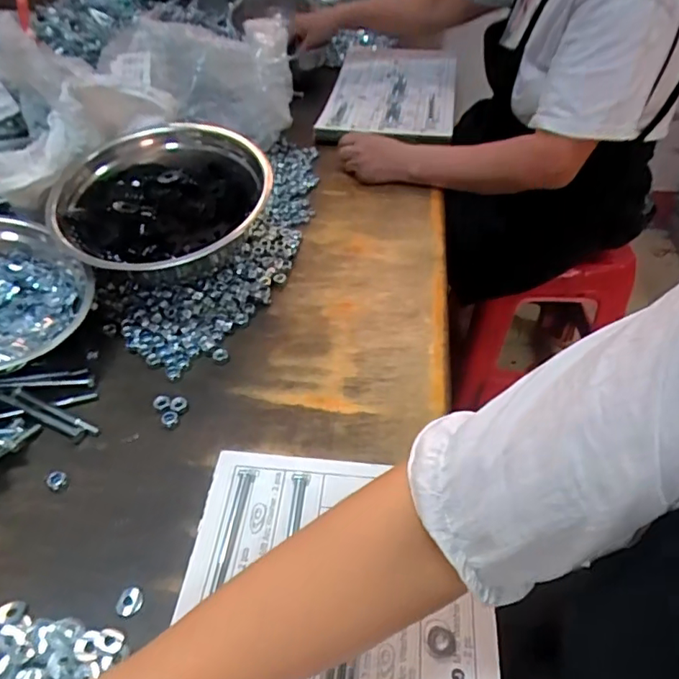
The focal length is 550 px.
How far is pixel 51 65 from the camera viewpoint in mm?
867

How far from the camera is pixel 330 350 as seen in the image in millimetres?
624

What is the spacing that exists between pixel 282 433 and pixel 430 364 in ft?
0.577

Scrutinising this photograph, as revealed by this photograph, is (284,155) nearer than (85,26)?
Yes

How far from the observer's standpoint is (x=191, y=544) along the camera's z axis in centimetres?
46.2

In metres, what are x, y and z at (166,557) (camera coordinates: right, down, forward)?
(-0.144, 0.181, 0.456)

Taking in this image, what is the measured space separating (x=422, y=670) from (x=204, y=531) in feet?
0.660

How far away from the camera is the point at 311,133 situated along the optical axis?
3.055ft

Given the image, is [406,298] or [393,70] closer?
[406,298]

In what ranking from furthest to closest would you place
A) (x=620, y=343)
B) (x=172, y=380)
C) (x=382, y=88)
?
(x=382, y=88)
(x=172, y=380)
(x=620, y=343)

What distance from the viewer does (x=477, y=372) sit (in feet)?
4.735

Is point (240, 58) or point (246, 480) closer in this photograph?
point (246, 480)

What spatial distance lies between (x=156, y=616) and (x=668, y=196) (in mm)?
2150

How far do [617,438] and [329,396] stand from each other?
0.361m

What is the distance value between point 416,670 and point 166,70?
0.848 m

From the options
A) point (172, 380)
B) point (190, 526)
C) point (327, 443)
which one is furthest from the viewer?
point (172, 380)

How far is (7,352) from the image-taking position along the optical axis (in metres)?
0.544

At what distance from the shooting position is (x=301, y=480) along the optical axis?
18.96 inches

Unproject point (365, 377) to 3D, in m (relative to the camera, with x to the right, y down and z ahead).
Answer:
(0.028, 0.041, 0.589)

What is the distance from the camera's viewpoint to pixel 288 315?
66.2 centimetres

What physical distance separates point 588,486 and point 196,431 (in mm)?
392

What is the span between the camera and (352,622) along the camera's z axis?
0.970 feet

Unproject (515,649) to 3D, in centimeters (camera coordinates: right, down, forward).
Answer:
(13.6, 23.9, 42.3)
